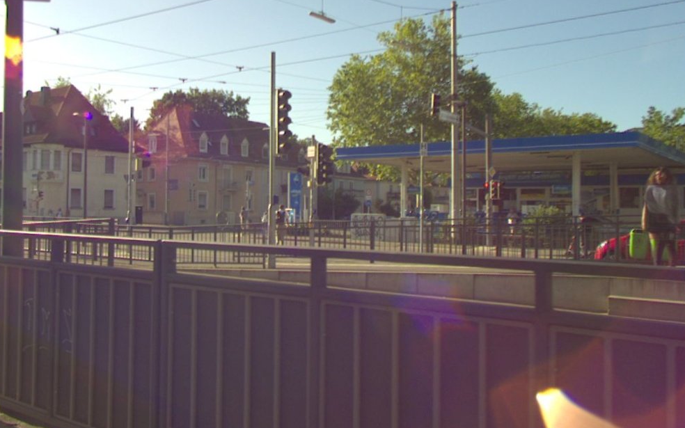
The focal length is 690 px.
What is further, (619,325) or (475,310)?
(475,310)

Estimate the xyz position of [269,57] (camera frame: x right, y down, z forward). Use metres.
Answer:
(-1.56, -3.23, 14.62)

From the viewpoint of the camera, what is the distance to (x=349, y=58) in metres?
66.1

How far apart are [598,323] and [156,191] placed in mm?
71461

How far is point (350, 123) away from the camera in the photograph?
183 ft

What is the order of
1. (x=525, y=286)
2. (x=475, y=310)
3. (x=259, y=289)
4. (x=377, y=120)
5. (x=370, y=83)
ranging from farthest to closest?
(x=370, y=83) > (x=377, y=120) > (x=259, y=289) > (x=525, y=286) > (x=475, y=310)

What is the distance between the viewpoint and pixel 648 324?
398 inches

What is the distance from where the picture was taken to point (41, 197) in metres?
58.7

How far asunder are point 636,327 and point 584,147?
27.6m

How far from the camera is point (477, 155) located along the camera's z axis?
4055 centimetres

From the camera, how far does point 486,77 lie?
57.7 m

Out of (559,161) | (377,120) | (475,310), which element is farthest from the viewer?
(377,120)

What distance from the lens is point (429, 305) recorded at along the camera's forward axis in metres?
11.3

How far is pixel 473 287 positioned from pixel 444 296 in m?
0.52

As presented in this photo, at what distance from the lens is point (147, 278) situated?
561 inches

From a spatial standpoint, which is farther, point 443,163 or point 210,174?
point 210,174

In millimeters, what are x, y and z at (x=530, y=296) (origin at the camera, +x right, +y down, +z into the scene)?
(2864, 1234, 11738)

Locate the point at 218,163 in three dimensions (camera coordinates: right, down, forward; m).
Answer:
(-14.13, -5.67, 78.52)

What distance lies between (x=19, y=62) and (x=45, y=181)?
60466 mm

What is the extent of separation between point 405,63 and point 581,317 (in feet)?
162

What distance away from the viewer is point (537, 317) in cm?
1027

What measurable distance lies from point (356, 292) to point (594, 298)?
3839 mm
